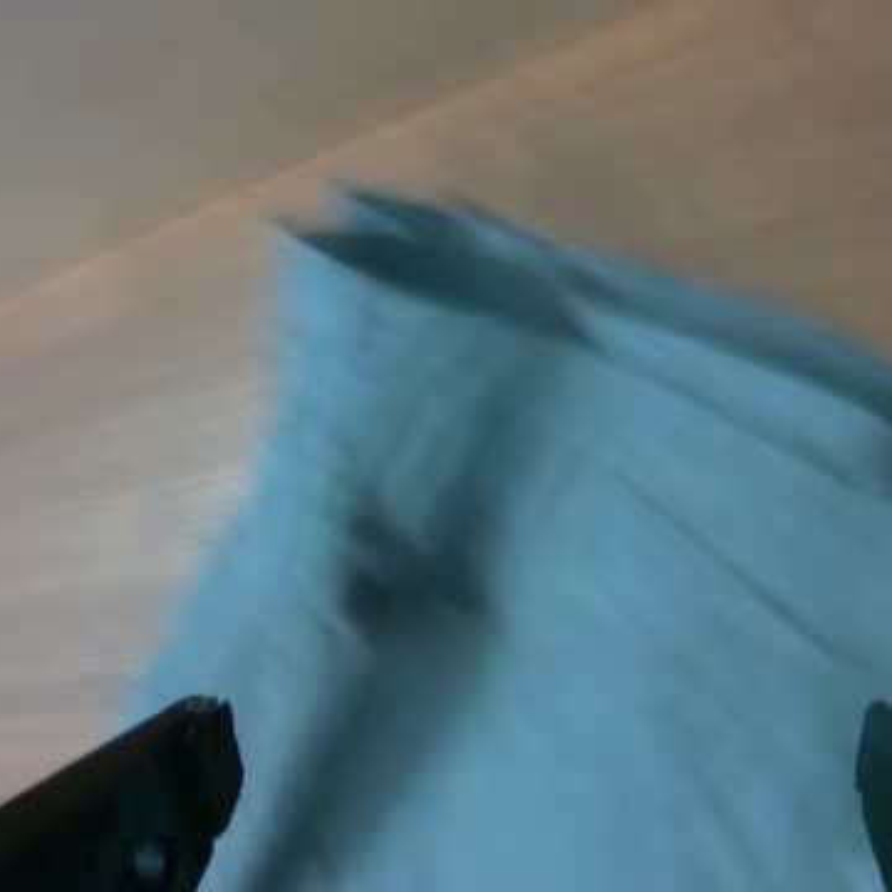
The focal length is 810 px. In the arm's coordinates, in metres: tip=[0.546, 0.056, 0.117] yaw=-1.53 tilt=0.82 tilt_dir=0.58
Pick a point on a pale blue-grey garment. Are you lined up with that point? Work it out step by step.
Pale blue-grey garment: at (630, 531)
Going straight down, the gripper lands at: (790, 690)
Offset right in the picture ≈ -0.043 m
Offset up in the picture ≈ 0.044 m
Picture right, in the arm's axes = (cos(yaw), sin(yaw)) = (cos(-1.53), sin(-1.53)) = (0.041, -0.999)
Picture up, in the arm's axes = (-sin(yaw), cos(yaw)) = (0.999, 0.041)
Move = offset right * picture right + offset up * picture up = -0.043 * (0.041, -0.999) + 0.044 * (0.999, 0.041) = (0.042, 0.045) m
Target = tip + move = (0.546, 0.056) + (0.042, 0.045) = (0.588, 0.101) m
Distance to move = sqrt(0.042^2 + 0.045^2) = 0.062 m
Lined up (within 0.02 m)? 0.062 >= 0.02, so no
